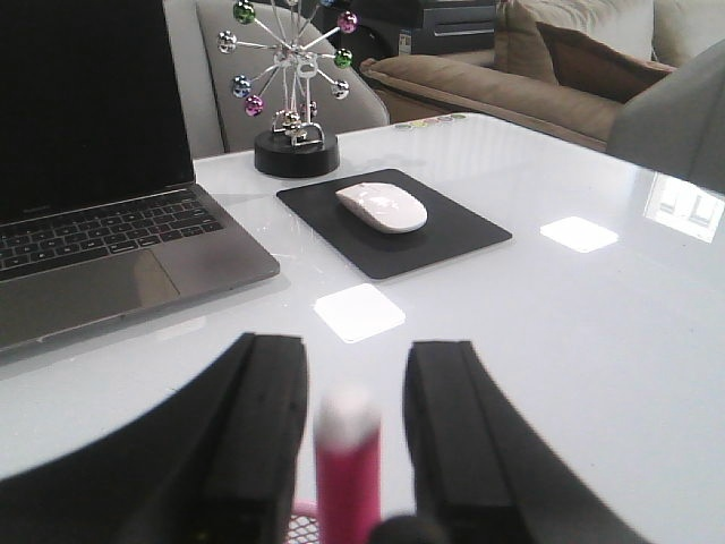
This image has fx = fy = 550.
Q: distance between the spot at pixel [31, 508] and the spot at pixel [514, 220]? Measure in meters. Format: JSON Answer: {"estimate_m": 0.557}
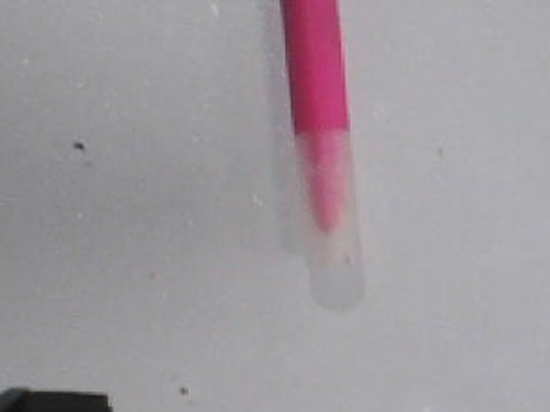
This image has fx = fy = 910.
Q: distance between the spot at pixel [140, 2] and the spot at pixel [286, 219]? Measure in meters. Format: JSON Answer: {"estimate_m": 0.072}
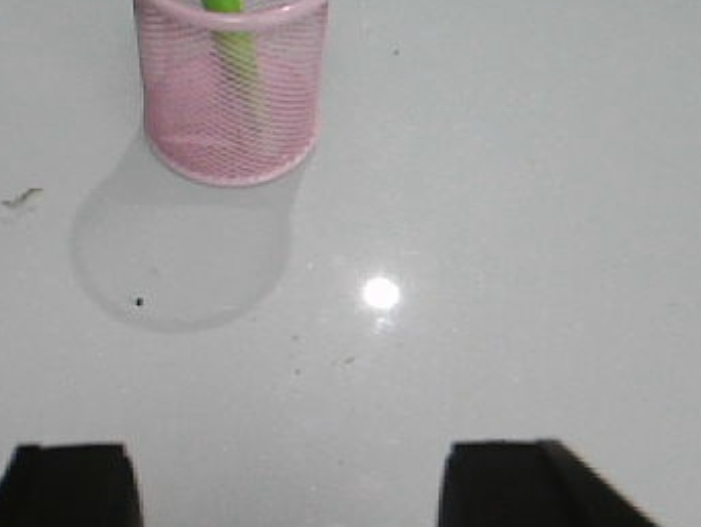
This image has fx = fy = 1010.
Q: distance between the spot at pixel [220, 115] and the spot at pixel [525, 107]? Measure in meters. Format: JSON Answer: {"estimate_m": 0.160}
